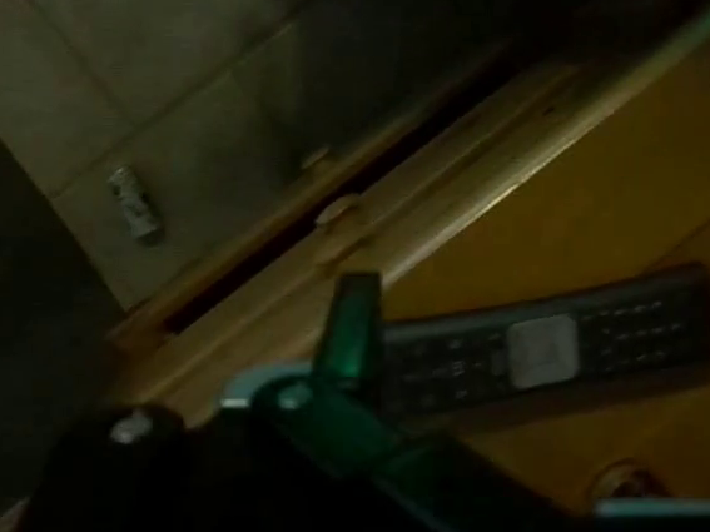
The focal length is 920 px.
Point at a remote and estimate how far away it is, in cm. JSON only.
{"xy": [629, 328], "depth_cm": 46.6}
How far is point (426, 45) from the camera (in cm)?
131.1
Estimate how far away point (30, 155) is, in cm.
125.5
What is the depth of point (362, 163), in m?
0.97
